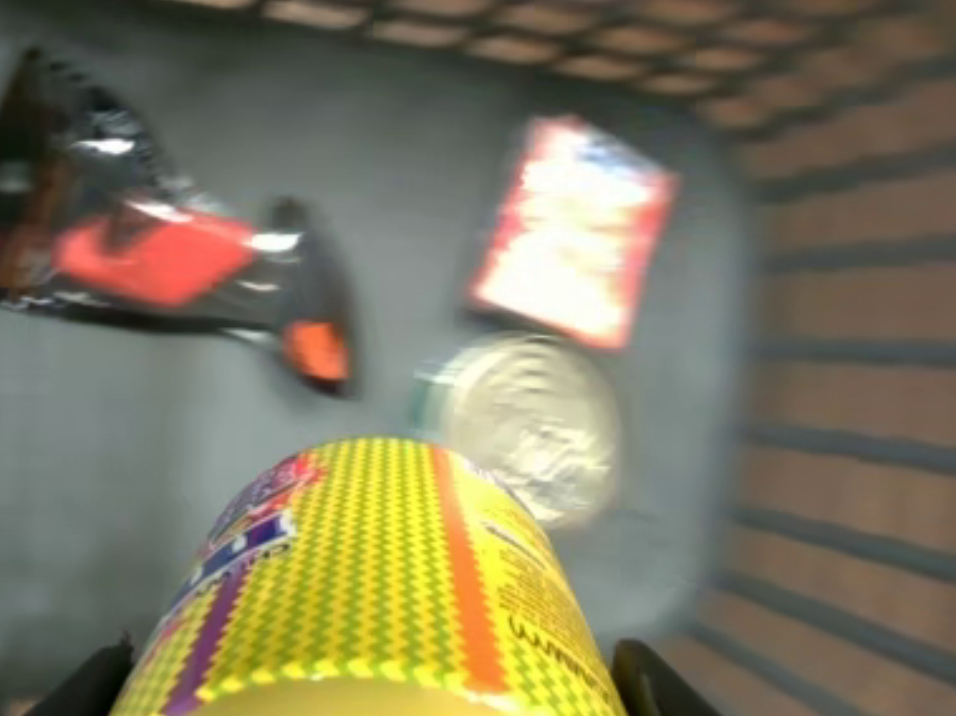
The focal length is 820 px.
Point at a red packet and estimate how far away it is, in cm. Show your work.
Position in the image: (583, 210)
Edge pixels: (546, 324), (612, 139)
Apparent size = √((612 − 546)² + (324 − 139)²) = 196 px
Physical size ≈ 7.2 cm
Distance = focal length × physical size ÷ apparent size = 820 × 7.2 ÷ 196 = 30.1 cm
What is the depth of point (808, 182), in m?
0.325
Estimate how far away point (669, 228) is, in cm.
34.2
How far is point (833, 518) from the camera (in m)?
0.313
